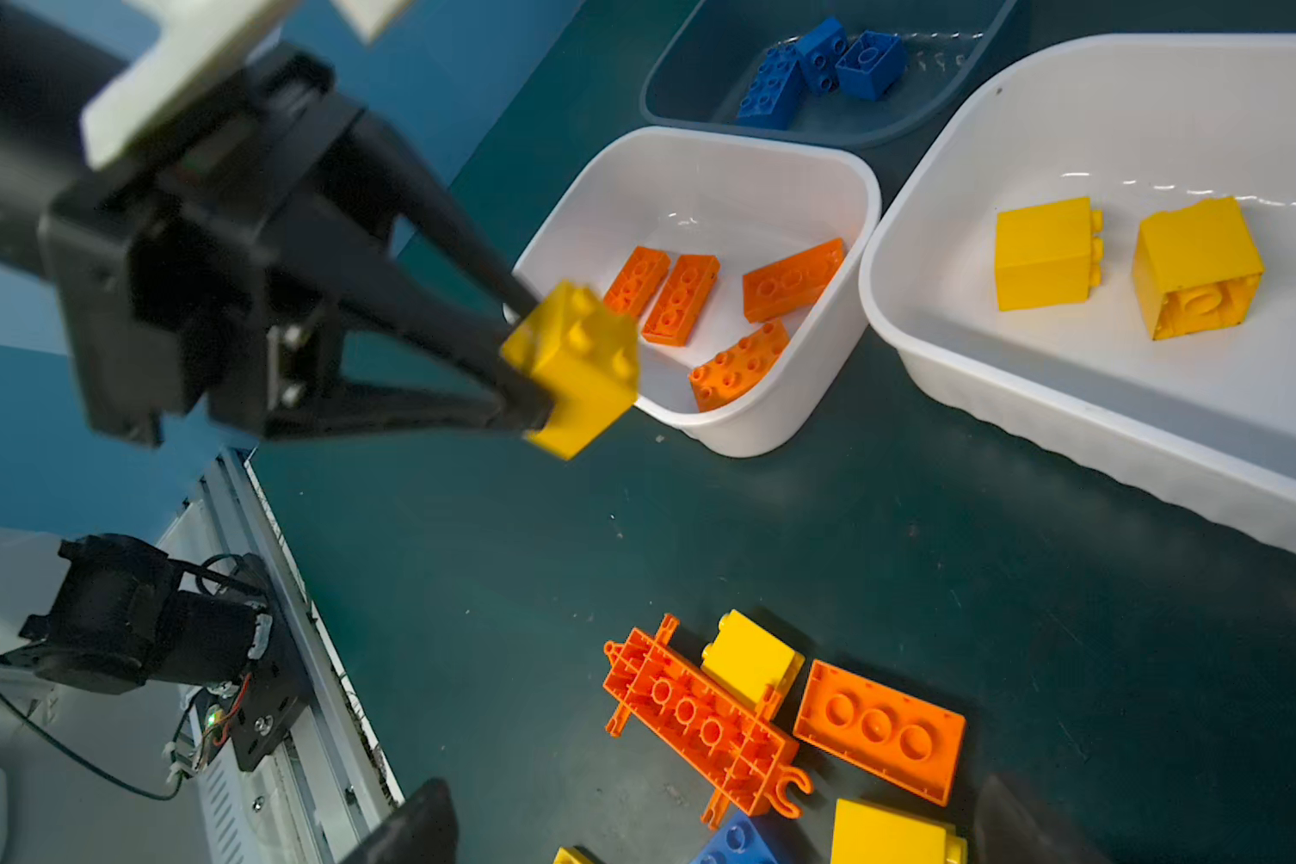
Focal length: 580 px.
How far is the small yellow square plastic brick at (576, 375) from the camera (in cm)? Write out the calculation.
Real size ≈ 3.8 cm
Endpoints: (523, 320), (618, 418)
Size in the image = sqrt((618 - 523)^2 + (418 - 320)^2) = 136 px
Depth = focal length * real size / size in the image = 580 * 3.8 / 136 = 16.2 cm
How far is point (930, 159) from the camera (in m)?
0.272
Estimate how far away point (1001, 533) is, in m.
0.257
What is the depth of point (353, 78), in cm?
60.2
